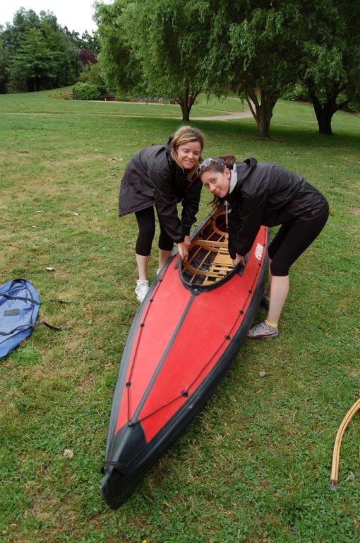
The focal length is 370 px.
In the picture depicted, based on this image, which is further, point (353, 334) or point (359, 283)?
point (359, 283)

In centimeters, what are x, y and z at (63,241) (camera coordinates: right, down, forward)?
(-168, -43, 534)

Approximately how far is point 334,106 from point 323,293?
18.0m

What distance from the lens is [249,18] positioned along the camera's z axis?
1142cm

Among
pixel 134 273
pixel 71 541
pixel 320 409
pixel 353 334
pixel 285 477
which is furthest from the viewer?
pixel 134 273

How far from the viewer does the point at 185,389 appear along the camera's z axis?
2.57m

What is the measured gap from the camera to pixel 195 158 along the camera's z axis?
3.10m

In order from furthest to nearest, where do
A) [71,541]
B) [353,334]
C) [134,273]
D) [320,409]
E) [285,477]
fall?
[134,273], [353,334], [320,409], [285,477], [71,541]

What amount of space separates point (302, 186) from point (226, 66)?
10209 mm

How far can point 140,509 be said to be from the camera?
2.21 m

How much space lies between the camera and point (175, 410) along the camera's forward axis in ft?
8.07

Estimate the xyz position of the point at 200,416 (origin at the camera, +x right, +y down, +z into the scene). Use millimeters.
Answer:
(153, 1096, 2812)

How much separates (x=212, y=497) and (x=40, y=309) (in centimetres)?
250

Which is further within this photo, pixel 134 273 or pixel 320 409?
pixel 134 273

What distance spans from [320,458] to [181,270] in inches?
75.3

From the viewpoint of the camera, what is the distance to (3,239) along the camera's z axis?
5211 mm

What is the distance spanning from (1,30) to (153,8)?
62.1 metres

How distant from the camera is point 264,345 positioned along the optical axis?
356 cm

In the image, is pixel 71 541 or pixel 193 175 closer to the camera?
pixel 71 541

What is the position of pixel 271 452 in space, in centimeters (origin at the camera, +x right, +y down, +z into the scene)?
(64, 126, 259)

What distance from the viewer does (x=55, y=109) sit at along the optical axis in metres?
23.1

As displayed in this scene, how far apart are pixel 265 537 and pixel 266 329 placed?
1802 mm

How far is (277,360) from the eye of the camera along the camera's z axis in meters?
3.40
